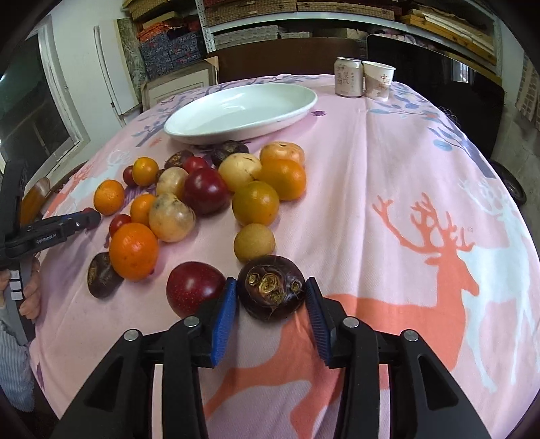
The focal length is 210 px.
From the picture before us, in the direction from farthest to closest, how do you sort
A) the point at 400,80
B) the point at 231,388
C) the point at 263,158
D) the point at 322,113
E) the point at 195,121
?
the point at 400,80
the point at 195,121
the point at 322,113
the point at 263,158
the point at 231,388

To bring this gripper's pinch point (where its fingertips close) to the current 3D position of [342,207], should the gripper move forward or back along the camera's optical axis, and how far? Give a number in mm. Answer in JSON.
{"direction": "forward", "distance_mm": 34}

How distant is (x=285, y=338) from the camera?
109 millimetres

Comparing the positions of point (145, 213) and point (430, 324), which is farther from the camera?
point (145, 213)

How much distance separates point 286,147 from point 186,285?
0.15 m

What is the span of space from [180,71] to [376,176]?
1.43 meters

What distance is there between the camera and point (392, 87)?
0.39 m

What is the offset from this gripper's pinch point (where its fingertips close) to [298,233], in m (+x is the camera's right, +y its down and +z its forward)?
(0.019, -0.034, 0.025)

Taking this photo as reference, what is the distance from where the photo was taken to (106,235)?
189 millimetres

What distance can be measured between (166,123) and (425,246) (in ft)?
1.25

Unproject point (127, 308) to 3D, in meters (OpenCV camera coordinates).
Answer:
(-0.118, 0.063, 0.131)

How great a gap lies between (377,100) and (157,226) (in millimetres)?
457

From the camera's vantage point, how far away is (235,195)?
0.15m

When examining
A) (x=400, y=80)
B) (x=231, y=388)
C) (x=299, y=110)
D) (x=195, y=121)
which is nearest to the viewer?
(x=231, y=388)

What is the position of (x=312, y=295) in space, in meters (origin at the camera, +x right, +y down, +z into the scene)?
(0.020, 0.033, 0.099)

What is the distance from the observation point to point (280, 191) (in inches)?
6.54

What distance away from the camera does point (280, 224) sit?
16.3 cm

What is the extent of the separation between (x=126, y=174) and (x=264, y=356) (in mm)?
274

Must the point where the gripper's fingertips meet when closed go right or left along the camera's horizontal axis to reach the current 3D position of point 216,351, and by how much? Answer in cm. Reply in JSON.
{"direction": "left", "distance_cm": 2.1}

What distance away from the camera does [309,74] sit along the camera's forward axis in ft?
2.92

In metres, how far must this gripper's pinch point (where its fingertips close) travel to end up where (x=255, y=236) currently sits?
0.04

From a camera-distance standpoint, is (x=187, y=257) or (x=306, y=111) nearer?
(x=187, y=257)

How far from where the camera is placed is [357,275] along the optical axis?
0.13m

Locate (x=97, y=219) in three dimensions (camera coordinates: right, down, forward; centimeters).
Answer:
(-22.4, -1.4, 19.7)

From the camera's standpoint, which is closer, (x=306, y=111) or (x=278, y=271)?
(x=278, y=271)

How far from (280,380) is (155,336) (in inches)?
2.78

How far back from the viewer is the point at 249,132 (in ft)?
0.74
